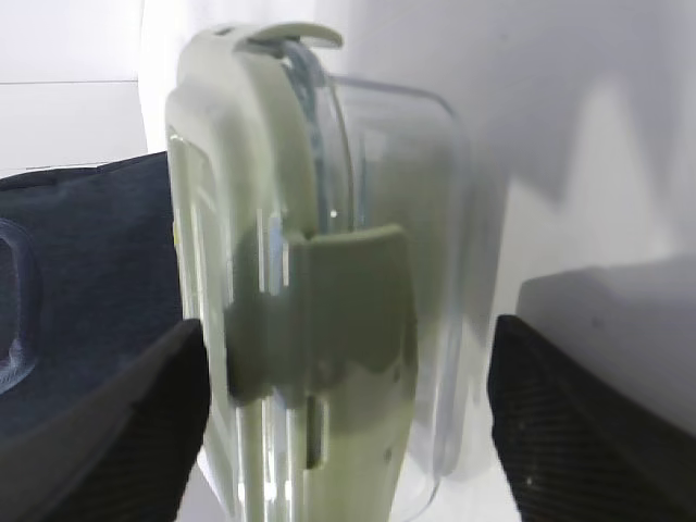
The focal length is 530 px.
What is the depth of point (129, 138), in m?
0.92
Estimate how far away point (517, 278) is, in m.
0.12
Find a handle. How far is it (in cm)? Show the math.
Location: (17, 363)
Opposite edges: (21, 226), (21, 380)
Span in the image = 380 - 226 = 154 px
Real span ≈ 9.4 cm
Depth = focal length × real span / span in the image = 530 × 9.4 / 154 = 32.4 cm
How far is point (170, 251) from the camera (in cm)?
40.0
